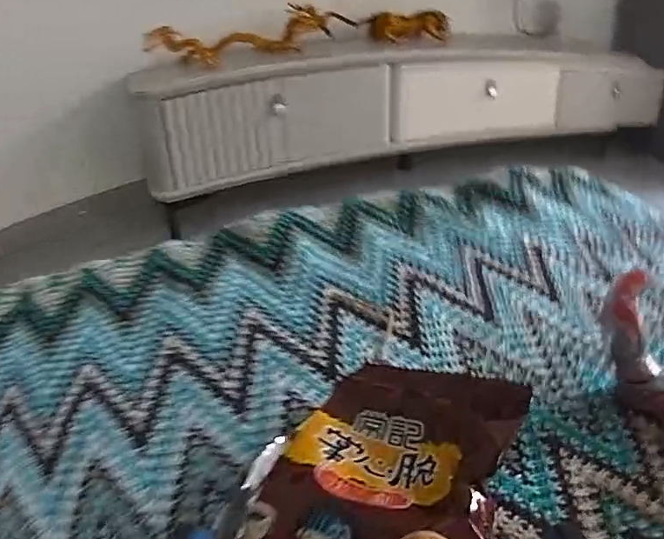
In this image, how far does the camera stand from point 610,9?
1820mm

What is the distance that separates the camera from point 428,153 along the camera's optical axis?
176.8 centimetres

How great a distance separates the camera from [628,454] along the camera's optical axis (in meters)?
0.182

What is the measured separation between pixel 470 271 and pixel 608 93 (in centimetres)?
176.1

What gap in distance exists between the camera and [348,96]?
134.2 centimetres

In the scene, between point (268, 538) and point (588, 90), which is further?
point (588, 90)

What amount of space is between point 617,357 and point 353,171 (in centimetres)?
148.4

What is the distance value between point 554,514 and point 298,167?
128.5 cm

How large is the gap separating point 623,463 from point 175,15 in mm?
1467

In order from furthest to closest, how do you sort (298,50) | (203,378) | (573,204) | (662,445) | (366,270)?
(298,50) > (573,204) > (366,270) > (203,378) > (662,445)

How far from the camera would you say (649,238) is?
0.326m

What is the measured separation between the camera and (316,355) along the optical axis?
0.243m

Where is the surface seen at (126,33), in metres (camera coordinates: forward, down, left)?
(1.270, -0.659, 0.550)

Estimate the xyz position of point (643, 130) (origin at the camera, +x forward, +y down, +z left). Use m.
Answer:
(1.908, -0.644, -1.256)

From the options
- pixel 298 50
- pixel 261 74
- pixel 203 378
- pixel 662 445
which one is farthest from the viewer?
pixel 298 50

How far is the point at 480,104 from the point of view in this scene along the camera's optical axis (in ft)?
4.957

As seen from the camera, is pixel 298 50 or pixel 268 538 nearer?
pixel 268 538

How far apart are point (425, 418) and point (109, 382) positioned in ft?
0.487

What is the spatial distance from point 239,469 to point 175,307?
0.375ft

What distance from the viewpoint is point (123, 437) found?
20.6cm

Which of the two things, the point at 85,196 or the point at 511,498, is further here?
the point at 85,196

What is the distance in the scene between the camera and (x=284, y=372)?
23.5 cm

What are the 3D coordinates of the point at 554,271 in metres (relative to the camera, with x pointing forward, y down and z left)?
(0.292, -0.002, -0.128)
